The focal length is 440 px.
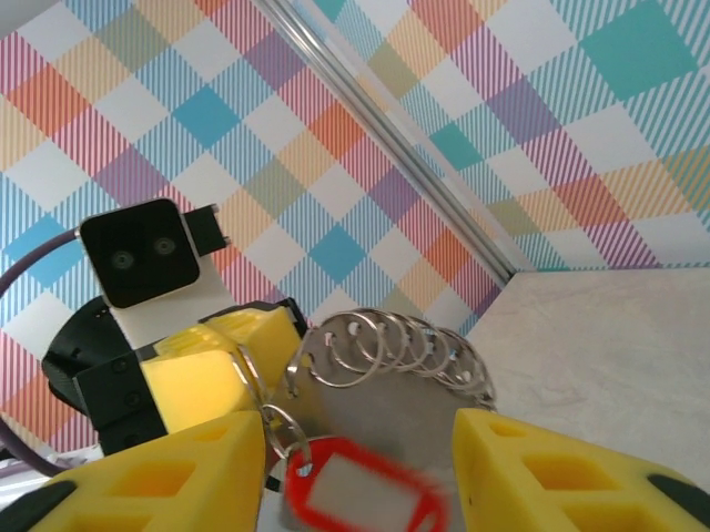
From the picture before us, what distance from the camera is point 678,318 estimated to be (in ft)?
1.78

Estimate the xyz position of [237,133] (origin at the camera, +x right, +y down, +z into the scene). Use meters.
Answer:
(-0.207, -0.248, 0.804)

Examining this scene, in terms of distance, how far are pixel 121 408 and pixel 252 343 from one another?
8.8cm

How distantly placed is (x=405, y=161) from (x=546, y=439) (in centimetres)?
85.9

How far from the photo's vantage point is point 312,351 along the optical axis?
0.378 ft

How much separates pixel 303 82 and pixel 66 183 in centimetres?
45.8

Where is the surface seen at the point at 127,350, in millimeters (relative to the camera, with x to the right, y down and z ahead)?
(-129, 48, 251)

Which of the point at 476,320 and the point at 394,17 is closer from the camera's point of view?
the point at 394,17

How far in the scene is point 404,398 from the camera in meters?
0.12

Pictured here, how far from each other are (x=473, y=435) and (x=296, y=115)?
2.753 ft

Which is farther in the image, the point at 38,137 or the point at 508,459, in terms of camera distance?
the point at 38,137

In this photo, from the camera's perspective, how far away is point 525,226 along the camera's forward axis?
81.9 cm

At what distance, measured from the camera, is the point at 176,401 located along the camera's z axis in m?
0.13

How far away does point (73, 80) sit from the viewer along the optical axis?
720 mm

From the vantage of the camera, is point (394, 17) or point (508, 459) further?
point (394, 17)

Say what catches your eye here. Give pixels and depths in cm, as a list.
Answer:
- red key (361, 488): 10.8 cm

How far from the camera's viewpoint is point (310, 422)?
0.11 m

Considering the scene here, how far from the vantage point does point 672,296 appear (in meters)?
0.58
